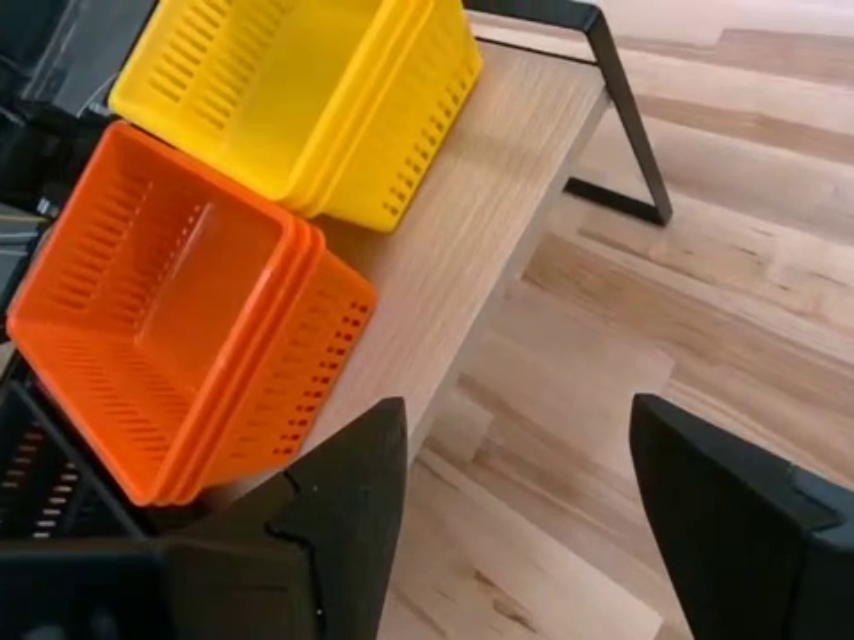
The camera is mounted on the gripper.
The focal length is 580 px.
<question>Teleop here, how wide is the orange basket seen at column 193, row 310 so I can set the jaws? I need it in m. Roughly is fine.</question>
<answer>0.11 m</answer>
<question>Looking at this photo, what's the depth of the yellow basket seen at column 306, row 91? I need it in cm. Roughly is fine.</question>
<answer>30 cm</answer>
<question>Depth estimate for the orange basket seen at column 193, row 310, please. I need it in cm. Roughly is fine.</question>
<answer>30 cm</answer>
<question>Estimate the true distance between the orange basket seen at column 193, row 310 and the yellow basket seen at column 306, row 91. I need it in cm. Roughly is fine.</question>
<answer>13 cm</answer>
